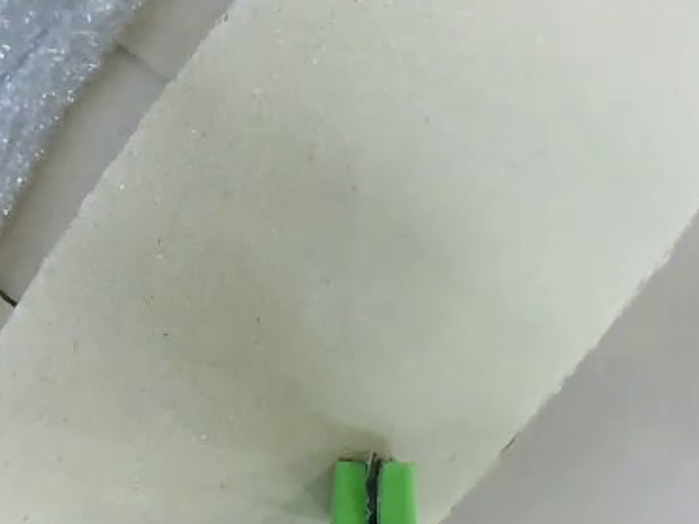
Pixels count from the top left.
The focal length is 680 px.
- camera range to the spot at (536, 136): 13.4 centimetres
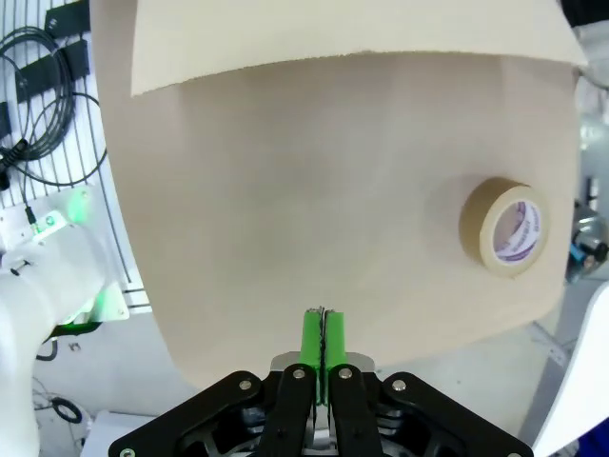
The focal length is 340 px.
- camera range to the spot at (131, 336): 127.5 centimetres
